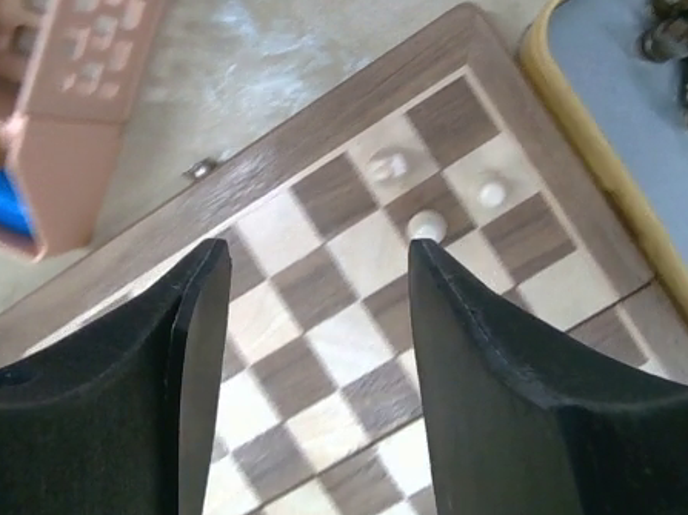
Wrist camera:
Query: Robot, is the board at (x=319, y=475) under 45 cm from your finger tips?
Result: yes
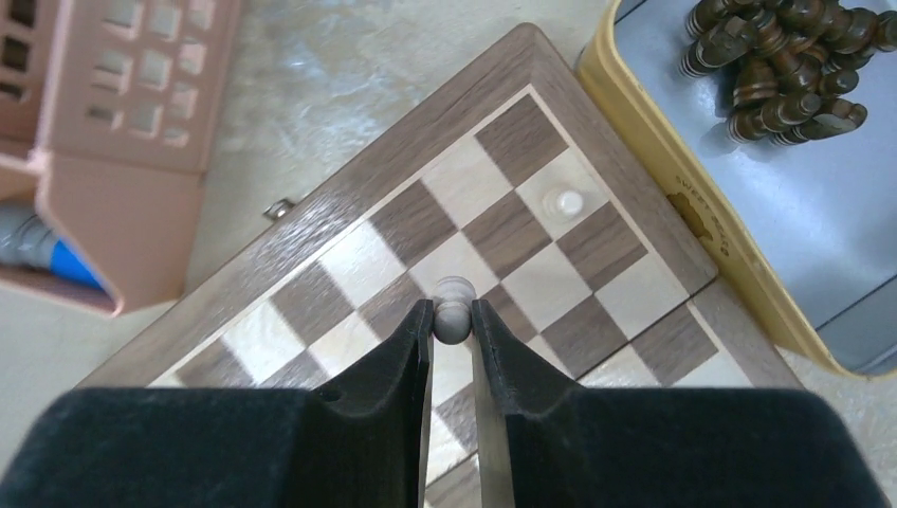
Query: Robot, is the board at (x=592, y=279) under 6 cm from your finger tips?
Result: no
